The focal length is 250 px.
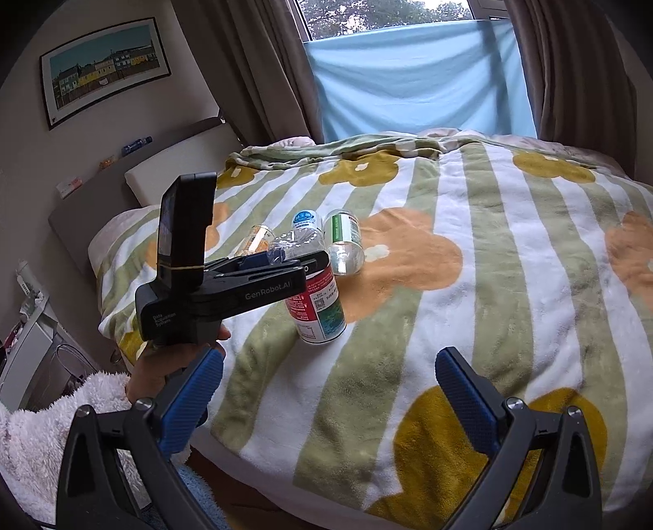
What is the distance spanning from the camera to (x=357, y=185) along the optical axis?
0.633m

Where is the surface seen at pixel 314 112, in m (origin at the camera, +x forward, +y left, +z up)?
(1.108, 0.062, 0.773)

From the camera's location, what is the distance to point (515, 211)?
372mm

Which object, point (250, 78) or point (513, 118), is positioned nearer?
point (513, 118)

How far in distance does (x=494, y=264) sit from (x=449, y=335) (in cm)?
14.3

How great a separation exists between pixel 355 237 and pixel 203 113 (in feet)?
4.497

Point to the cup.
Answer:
(319,302)

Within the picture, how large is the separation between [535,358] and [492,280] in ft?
0.405

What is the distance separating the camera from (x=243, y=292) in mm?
158

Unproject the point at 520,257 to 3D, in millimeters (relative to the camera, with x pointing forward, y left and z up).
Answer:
(287, -280, 15)

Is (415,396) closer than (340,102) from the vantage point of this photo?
Yes

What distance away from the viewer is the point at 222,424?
9.49 inches

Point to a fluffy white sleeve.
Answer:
[60, 413]

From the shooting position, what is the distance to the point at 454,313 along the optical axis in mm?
256

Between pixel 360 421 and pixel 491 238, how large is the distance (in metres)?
0.333

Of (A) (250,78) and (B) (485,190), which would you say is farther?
(A) (250,78)

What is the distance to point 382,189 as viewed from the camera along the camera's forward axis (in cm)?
57.7

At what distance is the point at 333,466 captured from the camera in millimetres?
178

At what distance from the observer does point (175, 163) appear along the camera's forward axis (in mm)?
948
